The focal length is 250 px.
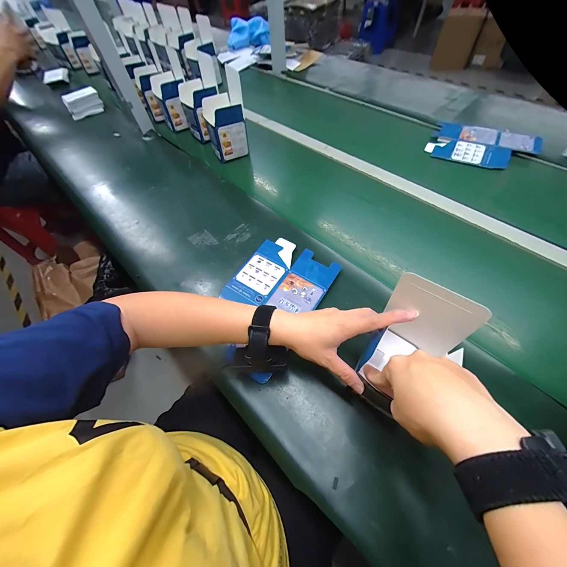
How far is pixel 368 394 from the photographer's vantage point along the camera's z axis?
1.097 ft

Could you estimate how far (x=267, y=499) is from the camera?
34.7cm

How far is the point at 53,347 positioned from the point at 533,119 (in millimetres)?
1106

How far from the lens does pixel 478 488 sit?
0.432ft

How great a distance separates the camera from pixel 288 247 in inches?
19.07

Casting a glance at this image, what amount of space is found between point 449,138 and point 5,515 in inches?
36.04

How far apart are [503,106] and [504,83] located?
73.14 inches

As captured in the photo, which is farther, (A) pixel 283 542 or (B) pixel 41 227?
(B) pixel 41 227

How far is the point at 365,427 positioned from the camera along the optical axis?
32.9cm

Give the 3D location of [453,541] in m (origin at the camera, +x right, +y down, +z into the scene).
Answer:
(0.183, 0.278, 0.266)

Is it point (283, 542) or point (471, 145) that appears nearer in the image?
point (283, 542)

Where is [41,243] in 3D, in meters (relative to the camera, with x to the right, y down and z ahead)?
(-1.138, -0.188, 1.160)

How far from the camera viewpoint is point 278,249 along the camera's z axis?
482mm

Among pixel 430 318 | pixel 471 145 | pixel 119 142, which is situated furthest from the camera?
pixel 119 142

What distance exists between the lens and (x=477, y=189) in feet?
1.807

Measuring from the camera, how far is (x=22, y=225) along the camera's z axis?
1.135 m

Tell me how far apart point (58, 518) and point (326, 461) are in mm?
265

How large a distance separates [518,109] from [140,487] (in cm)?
112.5

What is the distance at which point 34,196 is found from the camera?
101.8 centimetres

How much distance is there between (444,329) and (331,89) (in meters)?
0.878

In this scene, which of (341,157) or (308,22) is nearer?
(341,157)

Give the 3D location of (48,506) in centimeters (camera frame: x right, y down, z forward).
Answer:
(-13.7, 13.1, 14.4)

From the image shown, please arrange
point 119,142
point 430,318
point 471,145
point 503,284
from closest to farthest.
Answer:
point 430,318 < point 503,284 < point 471,145 < point 119,142
